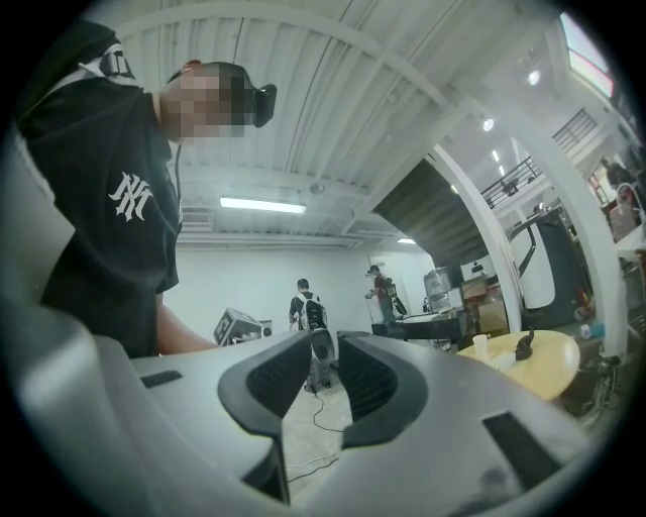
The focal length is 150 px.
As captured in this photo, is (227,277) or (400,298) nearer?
(227,277)

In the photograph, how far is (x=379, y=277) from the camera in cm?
321.8

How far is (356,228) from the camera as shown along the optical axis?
3.304 metres

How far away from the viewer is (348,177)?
214.3cm

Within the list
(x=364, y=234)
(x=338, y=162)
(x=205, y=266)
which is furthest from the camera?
(x=364, y=234)

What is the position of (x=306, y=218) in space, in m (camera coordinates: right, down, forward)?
(-0.357, -0.717, 2.968)

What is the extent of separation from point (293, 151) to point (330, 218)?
164.3 centimetres

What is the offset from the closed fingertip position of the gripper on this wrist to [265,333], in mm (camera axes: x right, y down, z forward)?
(-103, 97, 153)

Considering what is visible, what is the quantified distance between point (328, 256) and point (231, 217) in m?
2.234

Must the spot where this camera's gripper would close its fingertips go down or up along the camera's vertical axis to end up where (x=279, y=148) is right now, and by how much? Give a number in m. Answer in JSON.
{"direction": "up", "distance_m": 1.303}

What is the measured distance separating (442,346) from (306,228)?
3.063m

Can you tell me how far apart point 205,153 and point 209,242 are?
63.27 inches

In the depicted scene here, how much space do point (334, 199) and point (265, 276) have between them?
1.953 meters

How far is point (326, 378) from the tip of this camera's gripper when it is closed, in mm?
2771

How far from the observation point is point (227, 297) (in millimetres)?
2444

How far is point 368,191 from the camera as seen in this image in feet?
7.926

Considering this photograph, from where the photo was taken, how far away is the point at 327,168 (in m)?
1.945

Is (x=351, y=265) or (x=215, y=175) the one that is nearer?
(x=215, y=175)

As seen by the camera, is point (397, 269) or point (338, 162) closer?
point (338, 162)

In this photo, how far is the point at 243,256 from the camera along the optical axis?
2845mm

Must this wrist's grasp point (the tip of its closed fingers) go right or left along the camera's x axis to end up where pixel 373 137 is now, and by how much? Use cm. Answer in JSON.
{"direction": "right", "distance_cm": 61.8}

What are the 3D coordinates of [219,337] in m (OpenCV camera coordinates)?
(-0.182, 0.145, 0.215)

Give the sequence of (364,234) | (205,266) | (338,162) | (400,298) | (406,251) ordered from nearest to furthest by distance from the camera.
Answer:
1. (338,162)
2. (205,266)
3. (364,234)
4. (400,298)
5. (406,251)

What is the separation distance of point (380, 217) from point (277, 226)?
2.117 metres

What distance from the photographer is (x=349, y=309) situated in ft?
10.714

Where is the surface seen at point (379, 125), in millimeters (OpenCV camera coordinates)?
(638, -1504, 1404)

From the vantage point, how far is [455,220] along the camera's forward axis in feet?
7.163
